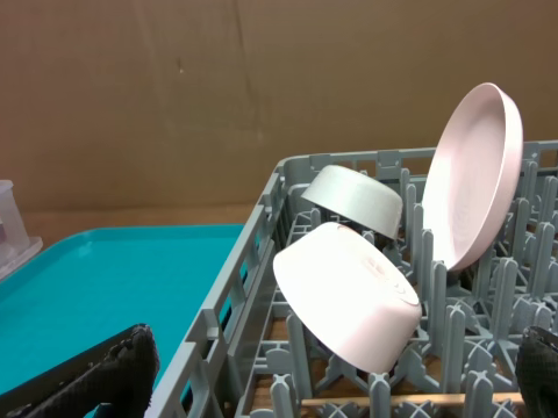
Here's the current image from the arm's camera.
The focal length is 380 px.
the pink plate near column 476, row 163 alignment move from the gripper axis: 0.139m right / 0.045m down
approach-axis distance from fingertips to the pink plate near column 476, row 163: 0.290m
